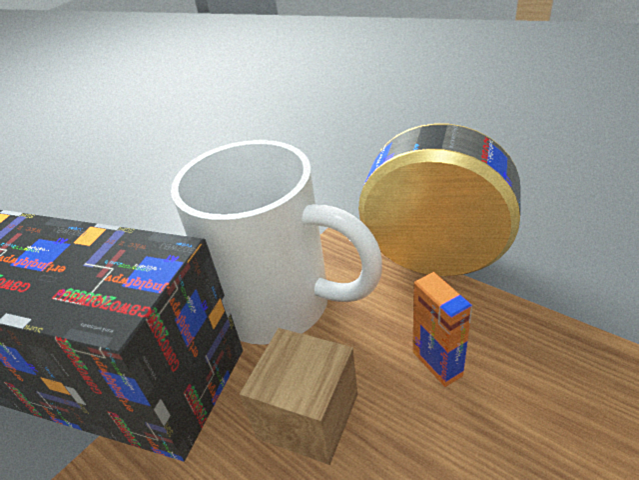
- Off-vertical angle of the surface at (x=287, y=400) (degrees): 90
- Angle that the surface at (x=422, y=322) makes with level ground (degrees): 90
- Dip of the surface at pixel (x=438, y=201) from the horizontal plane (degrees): 90
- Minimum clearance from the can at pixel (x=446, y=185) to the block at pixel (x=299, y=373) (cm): 8.2
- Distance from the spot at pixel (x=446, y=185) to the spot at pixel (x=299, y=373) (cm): 11.6
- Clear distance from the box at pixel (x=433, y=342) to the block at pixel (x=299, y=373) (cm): 3.6
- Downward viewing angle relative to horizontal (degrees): 40
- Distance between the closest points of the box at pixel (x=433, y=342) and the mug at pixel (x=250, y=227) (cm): 2.0
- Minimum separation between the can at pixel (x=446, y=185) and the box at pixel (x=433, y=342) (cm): 4.6
